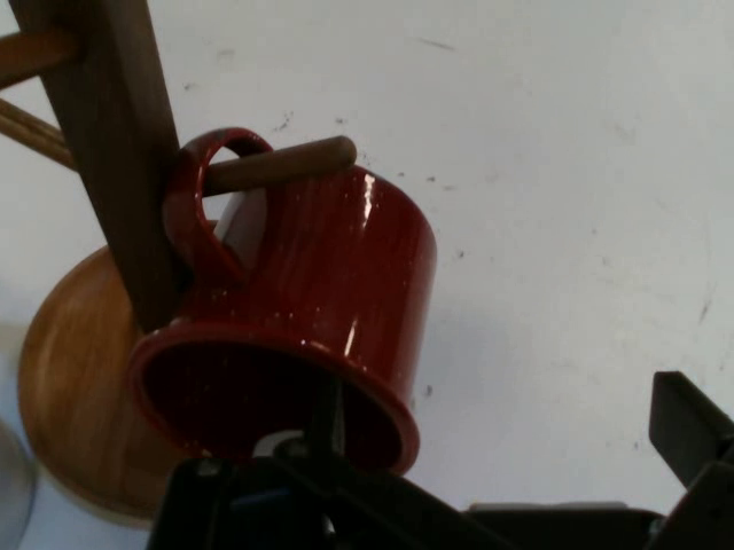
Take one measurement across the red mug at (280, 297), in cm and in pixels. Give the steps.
Real span ≈ 8.4 cm
Edge pixels: (187, 290), (426, 310)
Apparent span = √((426 - 187)² + (310 - 290)²) = 240 px
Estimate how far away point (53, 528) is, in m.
0.29
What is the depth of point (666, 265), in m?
0.39
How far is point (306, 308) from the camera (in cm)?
20.8
